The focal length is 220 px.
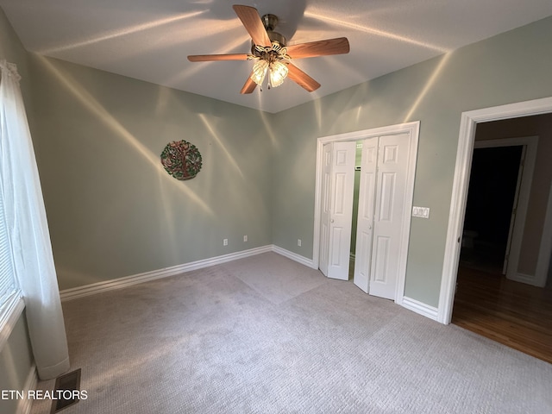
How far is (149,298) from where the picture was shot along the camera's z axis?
2668 mm

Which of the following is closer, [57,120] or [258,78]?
[258,78]

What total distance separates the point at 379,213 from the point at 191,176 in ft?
8.87

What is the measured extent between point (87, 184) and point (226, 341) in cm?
244

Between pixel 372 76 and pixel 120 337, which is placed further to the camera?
pixel 372 76

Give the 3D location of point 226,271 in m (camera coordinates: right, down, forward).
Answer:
(-0.79, 1.02, 3.48)

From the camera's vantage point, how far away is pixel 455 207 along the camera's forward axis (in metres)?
2.16

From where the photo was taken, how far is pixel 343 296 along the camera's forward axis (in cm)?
281

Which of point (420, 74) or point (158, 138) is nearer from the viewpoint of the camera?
point (420, 74)

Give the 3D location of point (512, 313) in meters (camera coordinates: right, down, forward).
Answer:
(2.68, 1.20, 2.48)

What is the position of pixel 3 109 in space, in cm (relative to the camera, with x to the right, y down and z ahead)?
(-168, -60, 135)

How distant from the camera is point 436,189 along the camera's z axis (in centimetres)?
229

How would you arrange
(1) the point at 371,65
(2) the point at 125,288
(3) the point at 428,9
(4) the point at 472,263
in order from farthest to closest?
1. (4) the point at 472,263
2. (2) the point at 125,288
3. (1) the point at 371,65
4. (3) the point at 428,9

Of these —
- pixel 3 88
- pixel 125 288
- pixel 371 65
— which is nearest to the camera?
pixel 3 88

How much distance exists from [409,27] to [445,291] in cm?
247

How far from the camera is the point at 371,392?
5.03ft

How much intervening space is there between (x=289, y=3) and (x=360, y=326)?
9.30 feet

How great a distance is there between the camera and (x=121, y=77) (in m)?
2.73

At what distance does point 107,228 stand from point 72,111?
4.58 ft

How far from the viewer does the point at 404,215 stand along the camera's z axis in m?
2.53

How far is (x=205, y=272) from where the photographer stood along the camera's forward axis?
11.2 feet

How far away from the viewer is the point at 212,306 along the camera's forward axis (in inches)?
99.5

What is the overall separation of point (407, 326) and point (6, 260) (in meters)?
3.33
